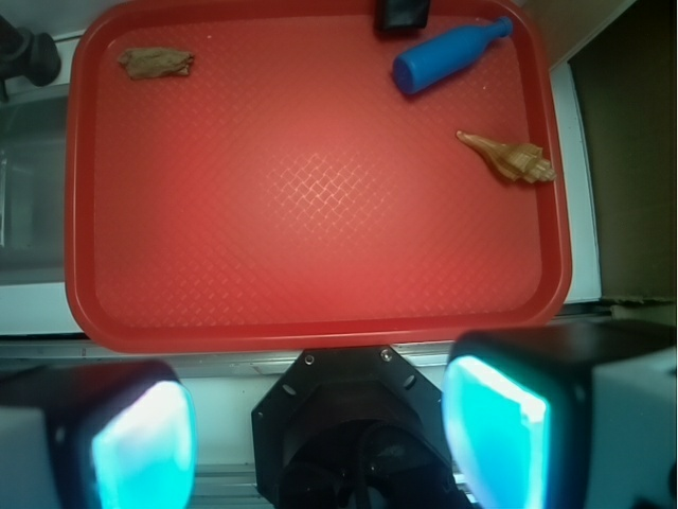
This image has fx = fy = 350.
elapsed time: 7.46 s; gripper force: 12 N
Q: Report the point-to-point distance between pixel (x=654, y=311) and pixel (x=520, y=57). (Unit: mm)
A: Roughly 258 mm.
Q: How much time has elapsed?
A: The elapsed time is 7.46 s.
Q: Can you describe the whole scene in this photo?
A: A red textured tray with rounded corners fills most of the view, with a few small items near its edges and an empty middle. Below it are dark machine parts, including two blurry gripper fingers with glowing cyan-white pads. Pale and metallic surfaces surround the tray.
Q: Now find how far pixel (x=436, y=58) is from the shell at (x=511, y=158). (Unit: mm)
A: Roughly 106 mm.
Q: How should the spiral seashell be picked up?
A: Grip it gently around its wider body, avoiding pressure on the thin, pointed end.
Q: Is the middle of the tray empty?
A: Yes, it is empty.
